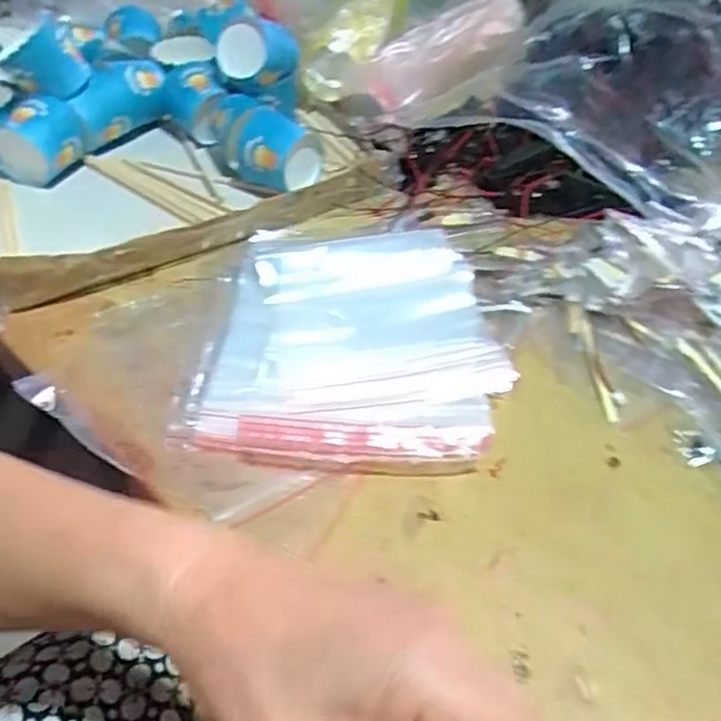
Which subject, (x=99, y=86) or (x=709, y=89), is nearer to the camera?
(x=99, y=86)

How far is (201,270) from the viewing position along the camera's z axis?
1.509 ft

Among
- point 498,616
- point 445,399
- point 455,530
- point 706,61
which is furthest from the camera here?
point 706,61

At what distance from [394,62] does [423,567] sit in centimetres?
46.1

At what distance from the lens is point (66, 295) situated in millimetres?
431

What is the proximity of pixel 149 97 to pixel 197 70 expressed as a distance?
0.05m

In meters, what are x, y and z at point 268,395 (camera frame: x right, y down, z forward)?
(-0.053, 0.020, 0.370)

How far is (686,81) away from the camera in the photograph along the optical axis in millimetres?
624

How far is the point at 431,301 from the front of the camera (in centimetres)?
43.8

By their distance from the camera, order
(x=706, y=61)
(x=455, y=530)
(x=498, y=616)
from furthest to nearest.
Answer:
(x=706, y=61) → (x=455, y=530) → (x=498, y=616)

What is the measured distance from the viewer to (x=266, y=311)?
0.43 metres

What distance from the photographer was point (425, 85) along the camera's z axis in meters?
0.64

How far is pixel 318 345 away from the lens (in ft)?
1.33

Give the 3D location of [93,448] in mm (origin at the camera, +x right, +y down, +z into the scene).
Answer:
(-143, 47, 347)

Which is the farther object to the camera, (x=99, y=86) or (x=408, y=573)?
(x=99, y=86)

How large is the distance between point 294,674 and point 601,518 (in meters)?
0.21

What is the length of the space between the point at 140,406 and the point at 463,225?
29.3 cm

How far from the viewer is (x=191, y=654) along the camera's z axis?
0.630 feet

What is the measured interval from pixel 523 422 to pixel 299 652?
0.23 metres

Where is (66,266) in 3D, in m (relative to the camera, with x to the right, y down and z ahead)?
(-0.184, -0.059, 0.407)

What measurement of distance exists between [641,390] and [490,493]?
124mm

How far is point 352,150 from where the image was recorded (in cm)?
56.0

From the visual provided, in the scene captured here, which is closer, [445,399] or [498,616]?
[498,616]
